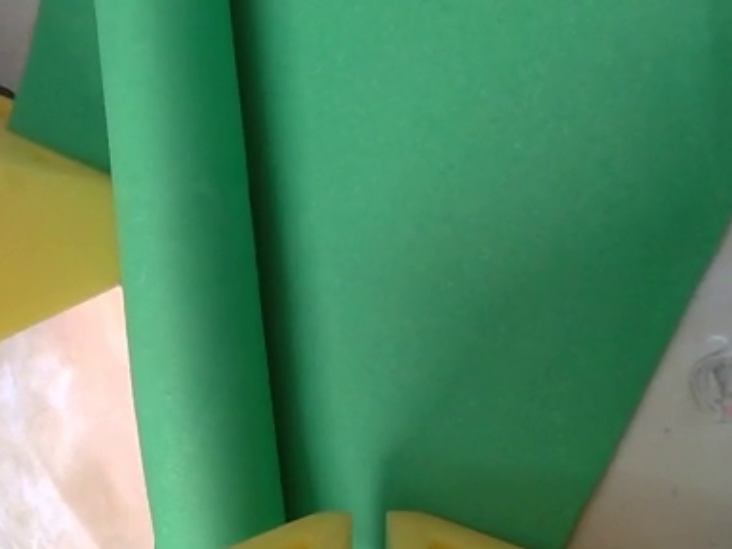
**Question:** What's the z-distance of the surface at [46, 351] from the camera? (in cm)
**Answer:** Roughly 15.6 centimeters.

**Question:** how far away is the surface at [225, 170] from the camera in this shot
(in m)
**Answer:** Around 0.093 meters.

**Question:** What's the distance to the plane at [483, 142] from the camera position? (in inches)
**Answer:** Somewhere near 3.0 inches.

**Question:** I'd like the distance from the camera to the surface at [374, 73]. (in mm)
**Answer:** It's about 82 millimeters away.

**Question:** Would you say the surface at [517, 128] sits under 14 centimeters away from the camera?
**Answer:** yes

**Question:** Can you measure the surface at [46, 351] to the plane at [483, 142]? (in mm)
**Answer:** Estimated: 116 millimeters.

